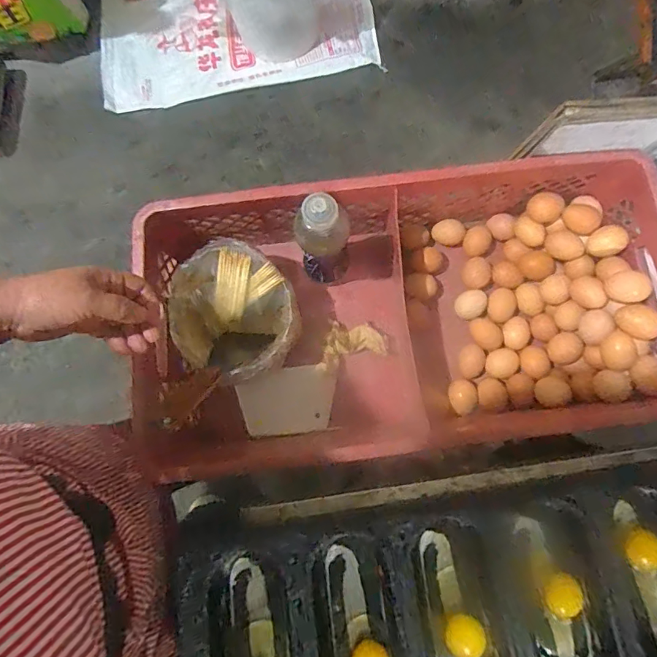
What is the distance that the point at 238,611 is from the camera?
47.0cm

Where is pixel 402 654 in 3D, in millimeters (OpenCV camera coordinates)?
(72, 299, 449)

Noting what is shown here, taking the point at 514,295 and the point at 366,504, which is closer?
the point at 366,504

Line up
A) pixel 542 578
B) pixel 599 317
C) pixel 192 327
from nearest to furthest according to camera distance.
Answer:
pixel 542 578 → pixel 599 317 → pixel 192 327

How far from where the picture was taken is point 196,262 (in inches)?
23.59

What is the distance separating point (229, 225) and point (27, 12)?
1077mm

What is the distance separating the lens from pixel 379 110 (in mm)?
1393

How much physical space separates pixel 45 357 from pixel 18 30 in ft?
3.05

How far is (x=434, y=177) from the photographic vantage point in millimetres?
533

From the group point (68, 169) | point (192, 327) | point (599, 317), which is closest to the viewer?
point (599, 317)

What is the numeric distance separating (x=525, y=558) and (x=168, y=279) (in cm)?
52.8

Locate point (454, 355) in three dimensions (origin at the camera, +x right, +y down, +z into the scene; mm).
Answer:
(190, 35, 659)

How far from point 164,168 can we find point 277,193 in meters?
1.03

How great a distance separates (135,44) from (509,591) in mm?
1665

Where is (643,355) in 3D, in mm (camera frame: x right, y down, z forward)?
(399, 30, 543)

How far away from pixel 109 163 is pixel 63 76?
0.32 m

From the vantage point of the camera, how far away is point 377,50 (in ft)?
4.43

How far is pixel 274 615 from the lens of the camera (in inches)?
18.55

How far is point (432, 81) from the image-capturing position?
4.523 feet

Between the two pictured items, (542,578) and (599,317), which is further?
(599,317)

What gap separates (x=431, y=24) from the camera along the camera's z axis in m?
1.34

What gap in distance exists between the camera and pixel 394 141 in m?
1.47

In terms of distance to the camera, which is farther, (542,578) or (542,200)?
(542,200)
